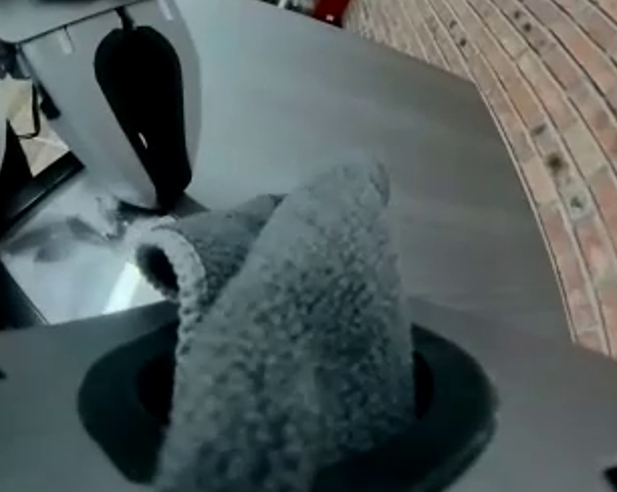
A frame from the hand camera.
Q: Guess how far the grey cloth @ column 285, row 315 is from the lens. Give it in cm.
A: 7.3 cm.
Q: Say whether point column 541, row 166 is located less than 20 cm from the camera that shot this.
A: Nope.
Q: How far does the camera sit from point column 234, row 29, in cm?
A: 44.9 cm.
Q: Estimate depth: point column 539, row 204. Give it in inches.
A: 22.3 in.
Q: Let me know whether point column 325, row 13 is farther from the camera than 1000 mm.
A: Yep.
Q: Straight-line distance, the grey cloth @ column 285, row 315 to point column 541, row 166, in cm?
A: 72.0 cm.
